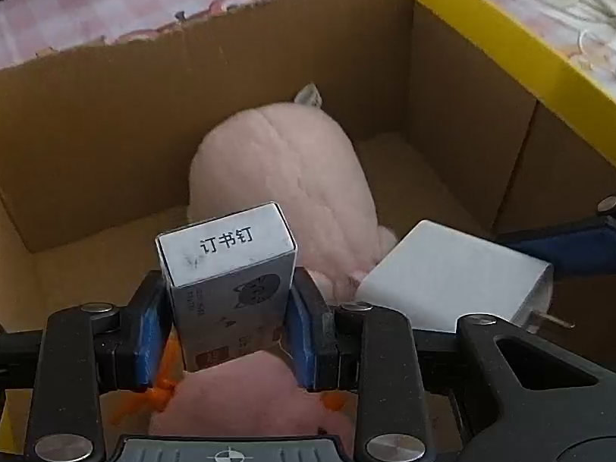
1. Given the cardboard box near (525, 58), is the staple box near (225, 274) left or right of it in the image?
left
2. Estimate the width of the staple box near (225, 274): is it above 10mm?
Yes.
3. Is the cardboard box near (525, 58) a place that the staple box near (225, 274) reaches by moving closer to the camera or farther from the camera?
farther
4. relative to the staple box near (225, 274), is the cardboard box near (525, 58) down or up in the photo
up
